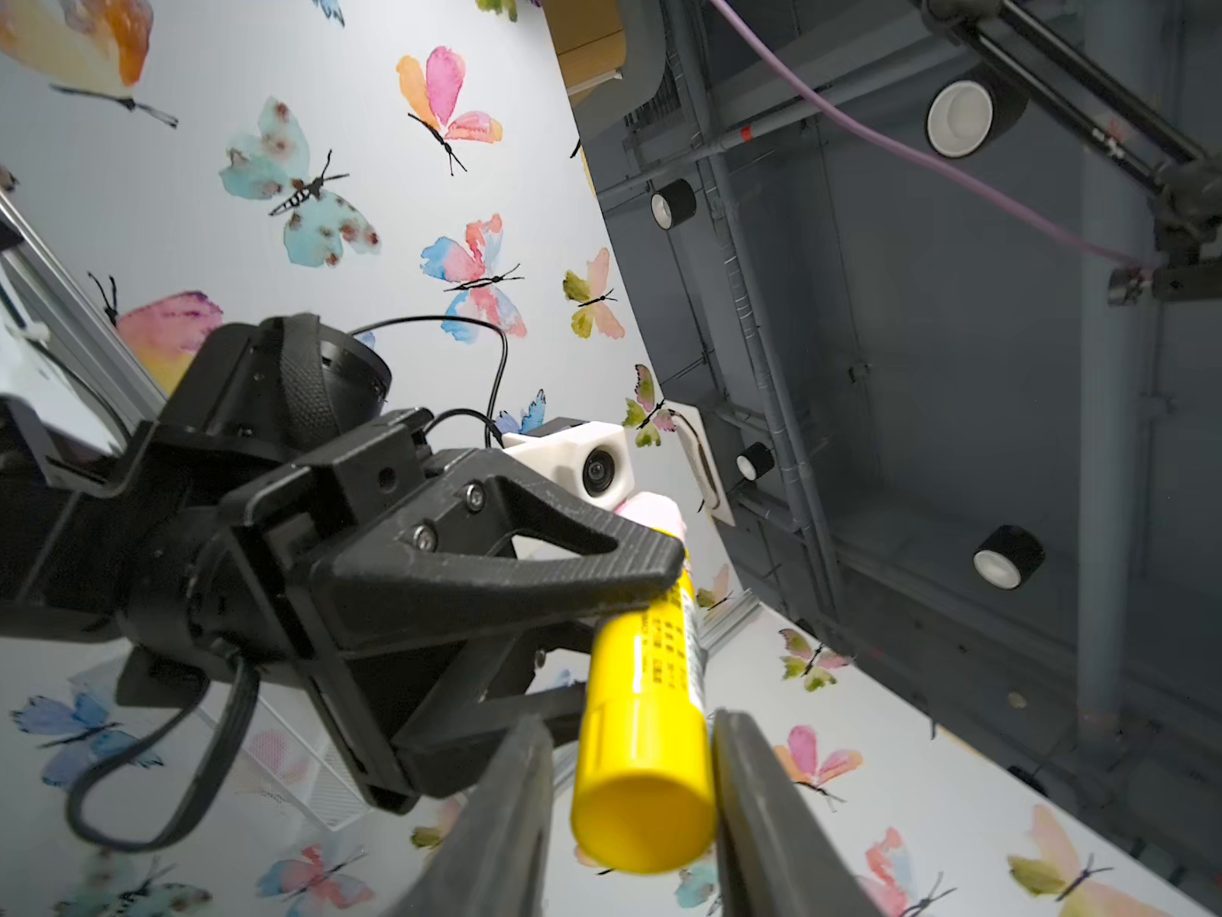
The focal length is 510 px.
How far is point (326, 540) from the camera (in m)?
0.13
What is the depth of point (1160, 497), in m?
1.92
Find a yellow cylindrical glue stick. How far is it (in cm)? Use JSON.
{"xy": [643, 810], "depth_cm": 7.9}
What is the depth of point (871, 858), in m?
0.59
